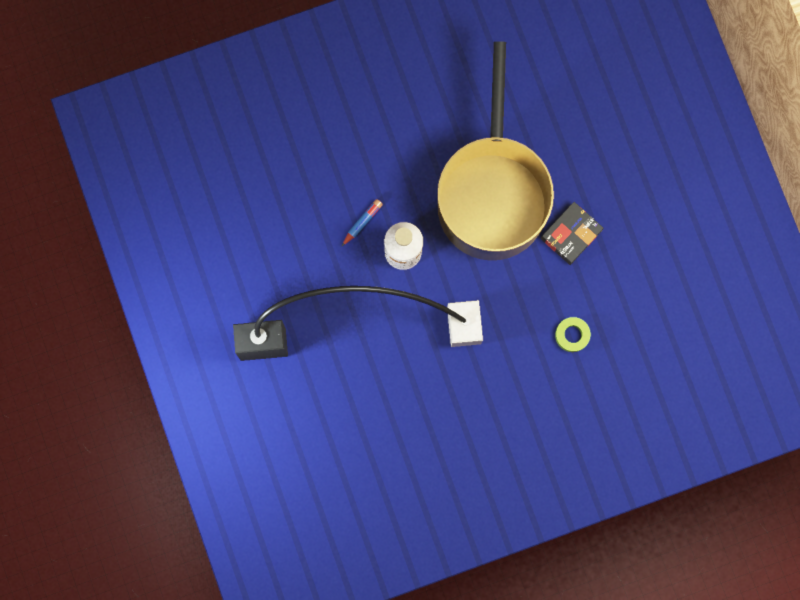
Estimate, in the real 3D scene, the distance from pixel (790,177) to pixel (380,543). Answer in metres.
Somewhere around 0.96 m.
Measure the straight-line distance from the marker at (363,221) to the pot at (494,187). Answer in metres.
I'd say 0.24 m.
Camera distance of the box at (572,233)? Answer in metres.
Maybe 3.17 m.
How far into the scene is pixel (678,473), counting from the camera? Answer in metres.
I'd say 3.13 m.
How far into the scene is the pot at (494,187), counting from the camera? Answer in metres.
3.20 m.
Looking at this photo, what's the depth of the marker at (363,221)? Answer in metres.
That's 3.18 m.
